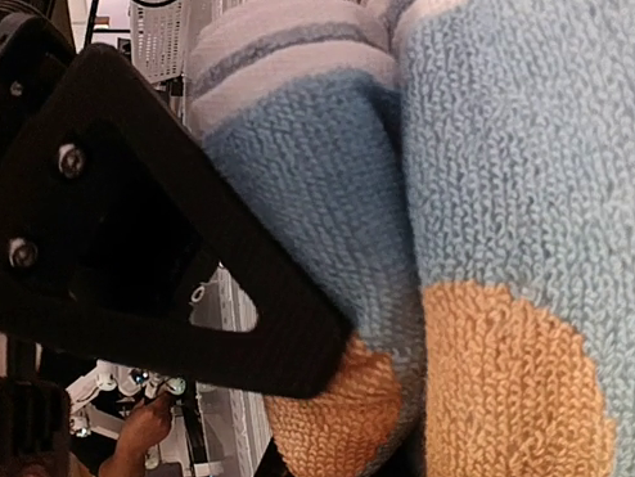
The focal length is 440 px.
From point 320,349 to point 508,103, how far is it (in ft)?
0.157

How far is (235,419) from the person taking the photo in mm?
322

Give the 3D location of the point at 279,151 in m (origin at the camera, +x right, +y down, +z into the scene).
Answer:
(-0.006, -0.015, 0.073)

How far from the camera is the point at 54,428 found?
0.374 feet

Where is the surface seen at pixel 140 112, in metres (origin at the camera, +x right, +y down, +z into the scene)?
(-0.034, -0.024, 0.076)

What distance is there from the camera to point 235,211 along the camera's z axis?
2.80 inches

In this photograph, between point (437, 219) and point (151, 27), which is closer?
point (437, 219)

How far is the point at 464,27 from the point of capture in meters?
0.064

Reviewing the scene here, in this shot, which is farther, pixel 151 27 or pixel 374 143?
pixel 151 27

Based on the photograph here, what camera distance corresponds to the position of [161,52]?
78.1 centimetres

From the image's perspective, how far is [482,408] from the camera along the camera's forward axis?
6.1 cm

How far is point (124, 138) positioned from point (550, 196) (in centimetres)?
7.6

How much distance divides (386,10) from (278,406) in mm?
85

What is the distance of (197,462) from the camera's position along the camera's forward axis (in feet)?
2.215

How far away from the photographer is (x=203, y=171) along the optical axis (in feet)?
0.239

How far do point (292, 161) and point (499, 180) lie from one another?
0.111ft

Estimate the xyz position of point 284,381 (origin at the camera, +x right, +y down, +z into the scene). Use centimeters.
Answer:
(-0.5, 2.3, 6.9)

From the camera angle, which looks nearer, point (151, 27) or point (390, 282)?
point (390, 282)

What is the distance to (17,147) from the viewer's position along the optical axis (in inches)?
2.93

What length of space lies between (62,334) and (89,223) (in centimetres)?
2.4

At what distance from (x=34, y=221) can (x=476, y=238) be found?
0.083m
